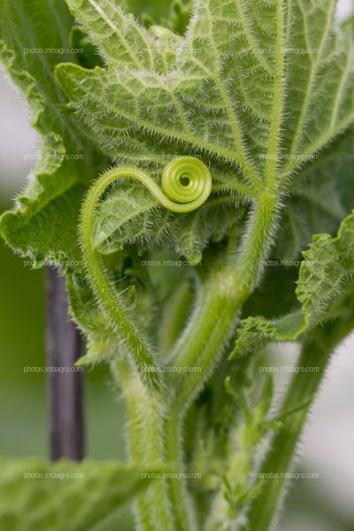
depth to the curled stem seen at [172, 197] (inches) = 15.0
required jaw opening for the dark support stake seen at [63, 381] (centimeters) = 1.3
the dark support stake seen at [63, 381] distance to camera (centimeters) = 45.1
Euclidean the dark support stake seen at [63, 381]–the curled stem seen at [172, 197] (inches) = 4.2
